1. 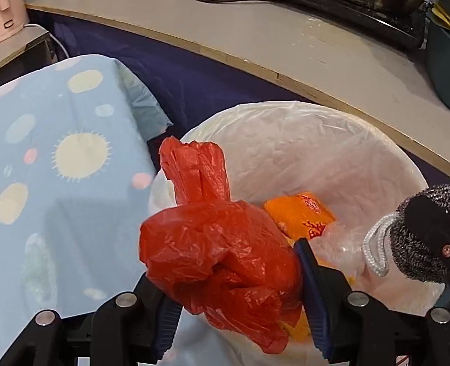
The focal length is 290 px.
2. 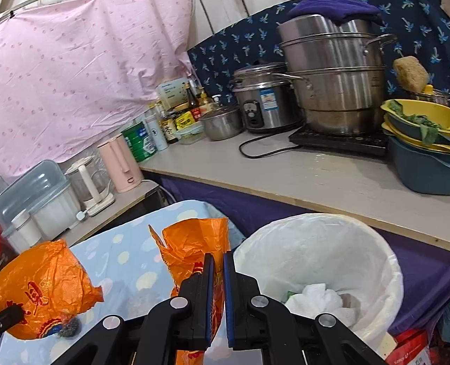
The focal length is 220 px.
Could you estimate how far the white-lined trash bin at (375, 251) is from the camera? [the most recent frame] 10.4 inches.
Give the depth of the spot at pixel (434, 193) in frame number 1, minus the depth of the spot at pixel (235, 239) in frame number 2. -19.5 inches.
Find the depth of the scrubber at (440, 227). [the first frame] 3.9 inches.
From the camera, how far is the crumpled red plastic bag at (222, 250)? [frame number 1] 3.2 inches.
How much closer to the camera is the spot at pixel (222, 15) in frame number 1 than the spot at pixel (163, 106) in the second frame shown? 30.6 inches.
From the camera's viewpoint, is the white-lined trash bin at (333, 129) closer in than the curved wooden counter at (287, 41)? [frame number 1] Yep.
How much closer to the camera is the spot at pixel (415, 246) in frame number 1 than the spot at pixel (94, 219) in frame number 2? 24.7 inches.
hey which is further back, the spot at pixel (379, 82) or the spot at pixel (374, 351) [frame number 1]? The spot at pixel (379, 82).
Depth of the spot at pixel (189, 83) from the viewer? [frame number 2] 46.5 inches.
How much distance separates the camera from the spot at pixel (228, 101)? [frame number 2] 49.8 inches.
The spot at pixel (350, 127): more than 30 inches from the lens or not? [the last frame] Nope.
